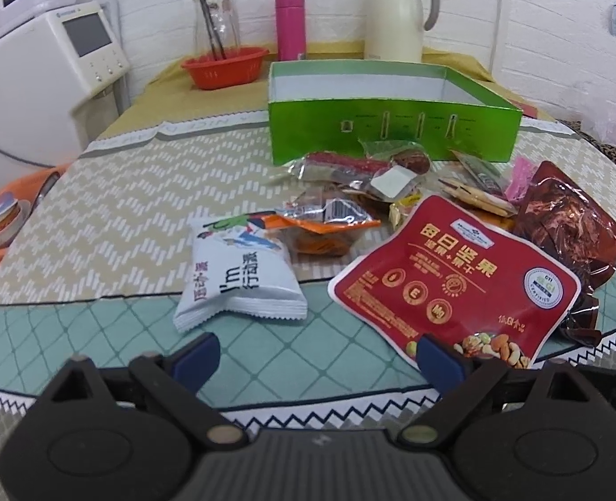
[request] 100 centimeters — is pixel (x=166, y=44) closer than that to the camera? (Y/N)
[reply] Y.
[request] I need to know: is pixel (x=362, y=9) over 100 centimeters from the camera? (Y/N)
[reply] N.
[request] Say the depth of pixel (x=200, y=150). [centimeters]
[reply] 36.9 centimeters.
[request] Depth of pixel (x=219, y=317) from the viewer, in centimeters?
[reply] 19.4 centimeters.
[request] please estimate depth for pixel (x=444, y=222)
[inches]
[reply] 8.2 inches.
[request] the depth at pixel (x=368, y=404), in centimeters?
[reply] 15.1 centimeters.
